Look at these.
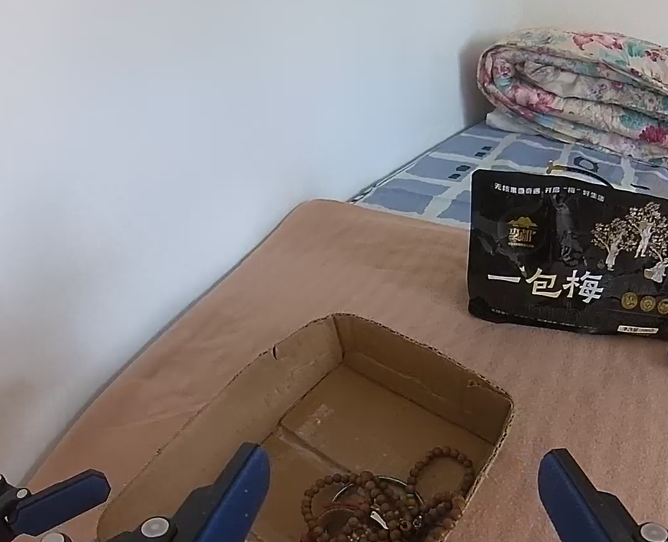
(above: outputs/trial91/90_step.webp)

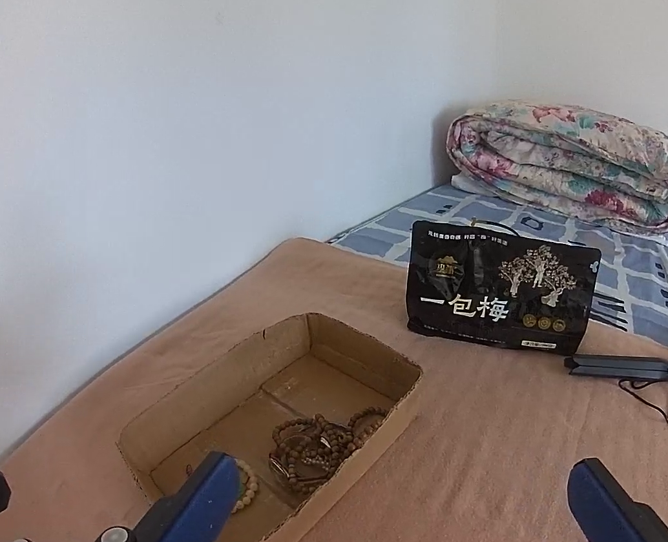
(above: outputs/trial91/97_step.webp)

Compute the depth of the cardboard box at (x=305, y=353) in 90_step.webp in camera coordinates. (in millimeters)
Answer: 317 mm
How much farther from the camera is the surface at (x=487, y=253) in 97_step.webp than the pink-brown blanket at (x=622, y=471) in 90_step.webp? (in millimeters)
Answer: 245 mm
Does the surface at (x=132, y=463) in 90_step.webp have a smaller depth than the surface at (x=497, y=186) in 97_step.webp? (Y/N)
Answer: Y
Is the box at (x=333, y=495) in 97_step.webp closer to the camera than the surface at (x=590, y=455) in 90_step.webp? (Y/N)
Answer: N
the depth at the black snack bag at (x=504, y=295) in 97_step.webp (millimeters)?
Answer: 461 mm
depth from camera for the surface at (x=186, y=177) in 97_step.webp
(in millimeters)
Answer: 552 mm
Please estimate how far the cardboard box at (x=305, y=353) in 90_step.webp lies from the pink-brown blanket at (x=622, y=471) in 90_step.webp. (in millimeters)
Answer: 271 mm
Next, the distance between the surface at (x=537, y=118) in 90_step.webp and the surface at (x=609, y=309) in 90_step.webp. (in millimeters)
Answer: 763 mm
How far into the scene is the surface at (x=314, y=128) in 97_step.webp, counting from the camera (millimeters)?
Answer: 745 mm
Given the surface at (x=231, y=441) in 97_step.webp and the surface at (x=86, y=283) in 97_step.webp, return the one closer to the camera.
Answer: The surface at (x=231, y=441) in 97_step.webp
